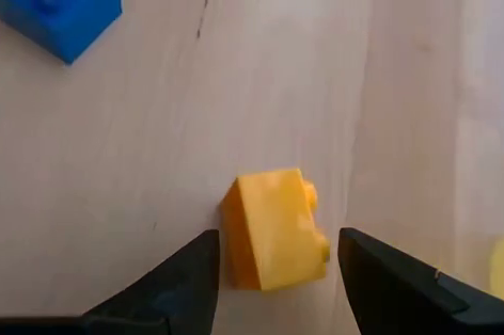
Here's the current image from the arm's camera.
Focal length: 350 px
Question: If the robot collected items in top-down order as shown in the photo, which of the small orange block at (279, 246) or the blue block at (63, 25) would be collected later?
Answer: the small orange block

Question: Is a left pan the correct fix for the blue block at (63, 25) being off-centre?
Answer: yes

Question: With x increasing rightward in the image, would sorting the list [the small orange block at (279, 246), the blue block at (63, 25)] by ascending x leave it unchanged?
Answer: no

